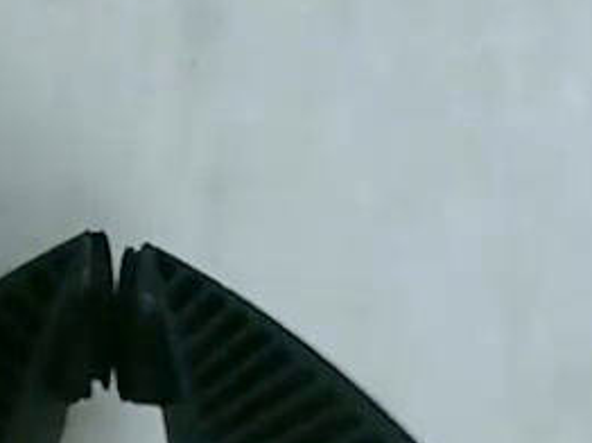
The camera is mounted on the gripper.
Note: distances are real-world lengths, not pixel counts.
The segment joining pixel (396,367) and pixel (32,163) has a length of 67 mm.
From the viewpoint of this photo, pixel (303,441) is 100 mm away.
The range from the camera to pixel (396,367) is 169 mm.
